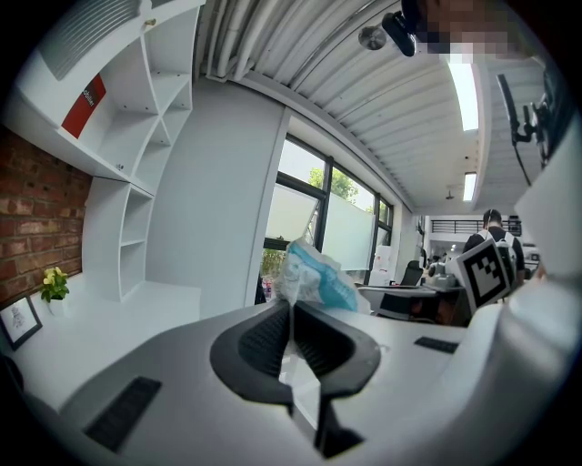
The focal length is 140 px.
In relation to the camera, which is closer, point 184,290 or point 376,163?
point 184,290

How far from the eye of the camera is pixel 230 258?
1.152m

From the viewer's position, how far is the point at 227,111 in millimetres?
1048

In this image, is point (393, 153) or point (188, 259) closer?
point (188, 259)

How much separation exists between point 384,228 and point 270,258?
3.393 meters

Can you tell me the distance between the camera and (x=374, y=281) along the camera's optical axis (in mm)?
2418

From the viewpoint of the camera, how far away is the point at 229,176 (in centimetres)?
111.8

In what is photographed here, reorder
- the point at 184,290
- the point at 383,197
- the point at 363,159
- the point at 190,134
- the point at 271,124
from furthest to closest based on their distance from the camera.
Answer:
the point at 383,197 > the point at 363,159 > the point at 271,124 > the point at 190,134 > the point at 184,290

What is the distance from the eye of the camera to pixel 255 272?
1.275 m

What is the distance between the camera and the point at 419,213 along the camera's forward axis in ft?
12.744

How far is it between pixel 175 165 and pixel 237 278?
1131 millimetres

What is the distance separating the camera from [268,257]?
1802mm

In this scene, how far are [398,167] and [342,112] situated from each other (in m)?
1.871

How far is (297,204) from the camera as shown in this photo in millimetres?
2006

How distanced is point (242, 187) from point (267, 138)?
0.643 meters

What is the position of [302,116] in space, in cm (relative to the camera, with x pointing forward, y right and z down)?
(155.2, 14.1, -157.5)

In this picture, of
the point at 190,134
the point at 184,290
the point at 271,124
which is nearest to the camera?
the point at 184,290

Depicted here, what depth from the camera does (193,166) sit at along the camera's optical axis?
36.96 inches

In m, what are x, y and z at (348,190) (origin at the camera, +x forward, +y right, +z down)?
(2.590, 1.142, -0.832)

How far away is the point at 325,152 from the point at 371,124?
0.892m

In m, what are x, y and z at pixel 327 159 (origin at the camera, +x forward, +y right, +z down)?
(2.234, 0.635, -1.284)

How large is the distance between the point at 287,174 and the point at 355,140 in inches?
53.18

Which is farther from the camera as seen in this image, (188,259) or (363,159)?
(363,159)
